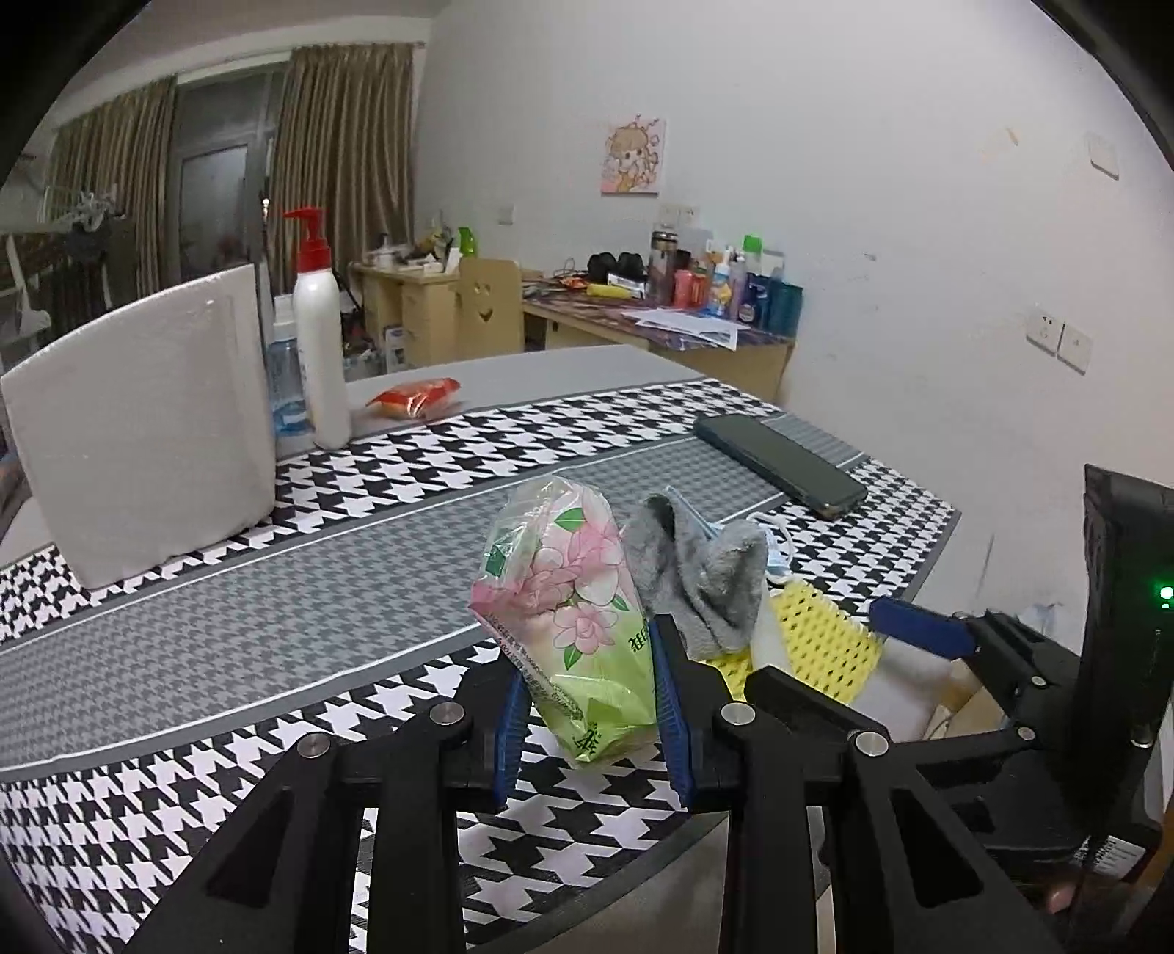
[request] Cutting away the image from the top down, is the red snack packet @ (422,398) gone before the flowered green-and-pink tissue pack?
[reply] Yes
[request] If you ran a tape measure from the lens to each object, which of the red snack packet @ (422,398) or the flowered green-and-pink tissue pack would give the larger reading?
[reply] The red snack packet
